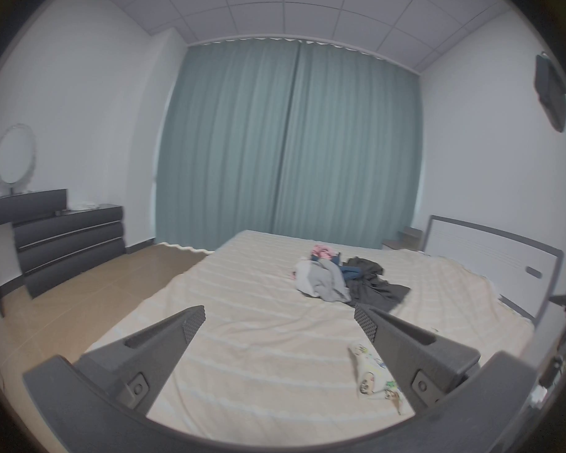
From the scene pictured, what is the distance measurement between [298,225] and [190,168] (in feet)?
4.684

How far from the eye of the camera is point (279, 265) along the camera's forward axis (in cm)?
86.5

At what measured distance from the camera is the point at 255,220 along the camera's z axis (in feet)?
5.857

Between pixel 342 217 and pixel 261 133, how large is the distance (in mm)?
1280

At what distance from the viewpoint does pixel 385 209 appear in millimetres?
1712

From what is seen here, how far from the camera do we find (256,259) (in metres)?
0.905

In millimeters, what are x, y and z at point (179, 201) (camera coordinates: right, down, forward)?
(-1277, -311, 1749)

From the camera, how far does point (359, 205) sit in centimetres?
170.3

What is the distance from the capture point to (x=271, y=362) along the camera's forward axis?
0.298 metres

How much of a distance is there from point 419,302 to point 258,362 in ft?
2.465

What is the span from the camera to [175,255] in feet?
5.482

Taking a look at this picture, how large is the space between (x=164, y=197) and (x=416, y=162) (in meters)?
3.225

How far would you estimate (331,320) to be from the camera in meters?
0.473

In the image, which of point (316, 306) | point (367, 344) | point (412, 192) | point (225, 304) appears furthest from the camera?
point (412, 192)

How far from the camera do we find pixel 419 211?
1627 millimetres

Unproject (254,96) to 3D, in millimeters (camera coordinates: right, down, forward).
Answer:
(-315, -1458, 1489)

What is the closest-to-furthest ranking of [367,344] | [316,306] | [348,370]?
[348,370] < [367,344] < [316,306]

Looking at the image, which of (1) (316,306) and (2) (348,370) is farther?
(1) (316,306)

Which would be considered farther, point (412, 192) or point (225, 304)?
point (412, 192)

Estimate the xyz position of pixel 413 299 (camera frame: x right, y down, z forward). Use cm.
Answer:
(62.4, 34.5, 58.9)

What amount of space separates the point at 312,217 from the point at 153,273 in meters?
1.707

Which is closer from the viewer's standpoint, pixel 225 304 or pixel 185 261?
pixel 225 304

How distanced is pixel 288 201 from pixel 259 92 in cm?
129.6
